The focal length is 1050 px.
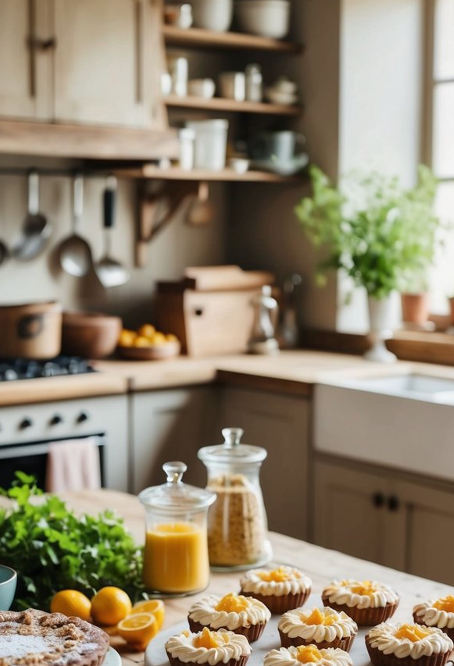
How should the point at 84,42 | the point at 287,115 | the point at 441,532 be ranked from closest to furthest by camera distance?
1. the point at 441,532
2. the point at 84,42
3. the point at 287,115

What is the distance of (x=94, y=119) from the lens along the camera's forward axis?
12.0 ft

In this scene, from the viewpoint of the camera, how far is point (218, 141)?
410 cm

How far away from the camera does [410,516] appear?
3163mm

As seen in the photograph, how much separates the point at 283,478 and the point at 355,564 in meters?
1.86

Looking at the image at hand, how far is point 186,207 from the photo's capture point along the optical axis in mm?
4473

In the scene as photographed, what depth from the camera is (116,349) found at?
3.94 meters

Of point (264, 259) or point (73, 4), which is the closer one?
point (73, 4)

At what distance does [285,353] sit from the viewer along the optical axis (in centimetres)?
417

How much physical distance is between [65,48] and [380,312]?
57.7 inches

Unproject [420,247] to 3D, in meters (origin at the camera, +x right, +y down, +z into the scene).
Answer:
(0.69, -0.30, 3.82)

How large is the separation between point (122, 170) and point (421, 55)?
1354 millimetres

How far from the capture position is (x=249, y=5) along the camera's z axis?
13.8ft

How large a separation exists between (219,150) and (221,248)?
2.13 ft

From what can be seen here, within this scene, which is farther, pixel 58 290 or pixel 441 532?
pixel 58 290

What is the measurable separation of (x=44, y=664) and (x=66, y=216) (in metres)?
3.18

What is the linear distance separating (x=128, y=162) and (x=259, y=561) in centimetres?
249

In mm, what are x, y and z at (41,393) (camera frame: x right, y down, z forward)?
(-573, 188, 3222)

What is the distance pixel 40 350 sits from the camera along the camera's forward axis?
3.61 m

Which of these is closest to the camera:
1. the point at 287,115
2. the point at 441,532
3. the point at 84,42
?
the point at 441,532

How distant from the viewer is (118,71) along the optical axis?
3715 mm

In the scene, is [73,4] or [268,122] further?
[268,122]

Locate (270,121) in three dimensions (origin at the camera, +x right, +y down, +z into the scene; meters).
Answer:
(0.18, -0.89, 4.46)
